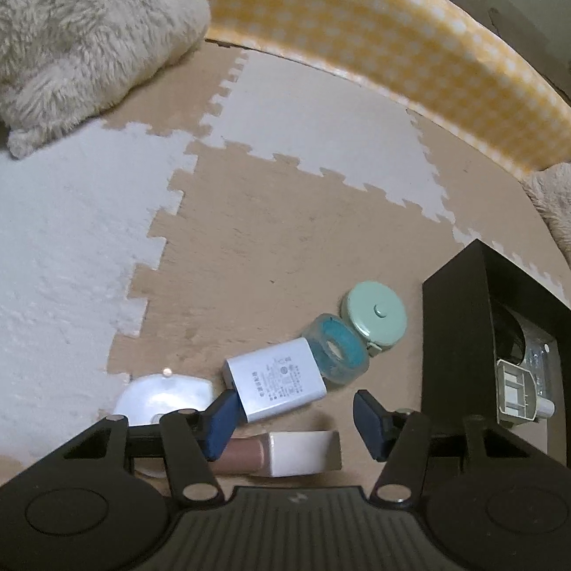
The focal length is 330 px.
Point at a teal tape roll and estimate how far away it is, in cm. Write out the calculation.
Position in the image: (337, 351)
Opposite edges: (319, 315), (355, 379)
Size in pixels = √((355 − 319)² + (379 − 315)²) = 73 px
Real size ≈ 4.3 cm
Depth = focal length × real size ÷ size in pixels = 330 × 4.3 ÷ 73 = 19.4 cm
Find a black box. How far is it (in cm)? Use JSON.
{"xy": [456, 351], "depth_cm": 20.1}
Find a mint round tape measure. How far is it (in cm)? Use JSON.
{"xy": [374, 314], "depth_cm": 22.0}
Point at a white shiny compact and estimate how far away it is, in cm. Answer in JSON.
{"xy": [164, 397], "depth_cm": 14.8}
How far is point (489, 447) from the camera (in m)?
0.080
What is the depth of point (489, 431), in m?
0.081
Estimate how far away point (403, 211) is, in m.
0.308
